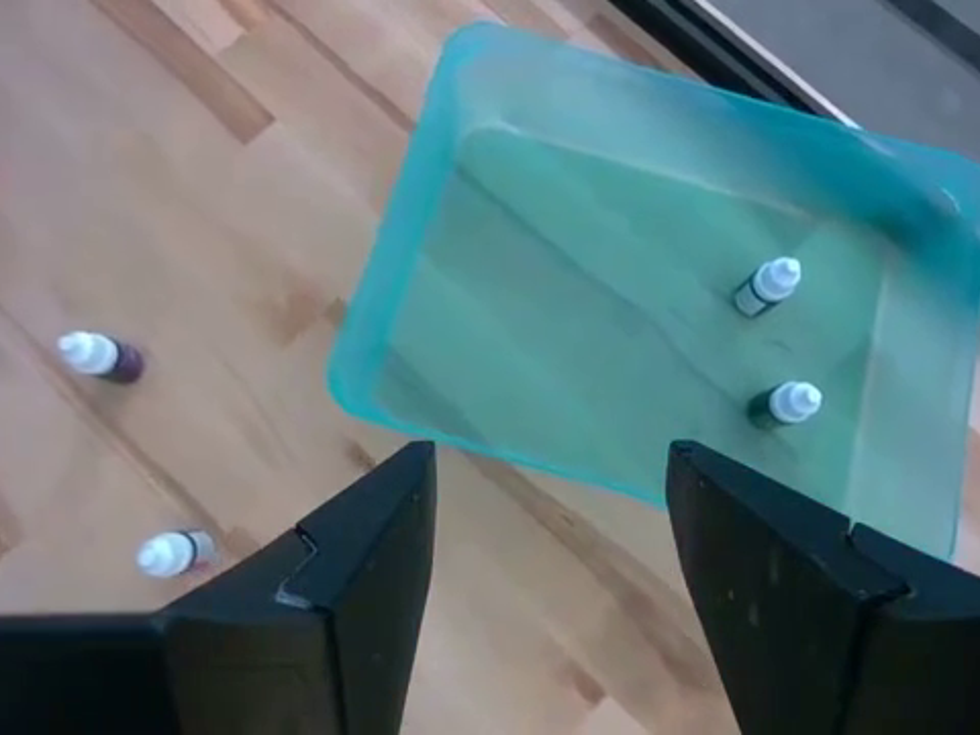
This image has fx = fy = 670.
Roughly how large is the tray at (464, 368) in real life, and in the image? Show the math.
Physical size ≈ 25.6 cm
Edges: (386, 211), (972, 377)
Size in pixels = √((972 − 386)² + (377 − 211)²) = 609 px
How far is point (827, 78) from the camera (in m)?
1.362
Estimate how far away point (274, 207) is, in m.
0.344
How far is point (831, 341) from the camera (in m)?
0.341
